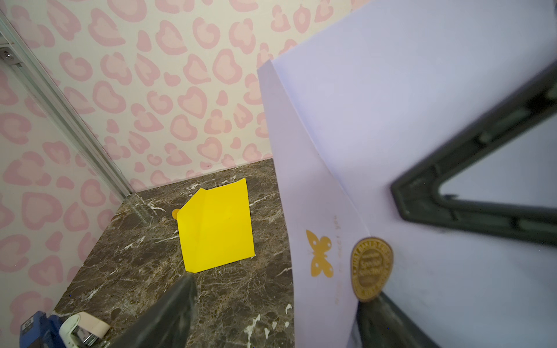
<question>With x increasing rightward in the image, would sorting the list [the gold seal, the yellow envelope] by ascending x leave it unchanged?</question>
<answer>no</answer>
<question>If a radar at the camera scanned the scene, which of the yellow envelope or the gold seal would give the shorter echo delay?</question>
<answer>the gold seal</answer>
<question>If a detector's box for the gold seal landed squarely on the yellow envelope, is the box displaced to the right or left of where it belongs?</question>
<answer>left</answer>
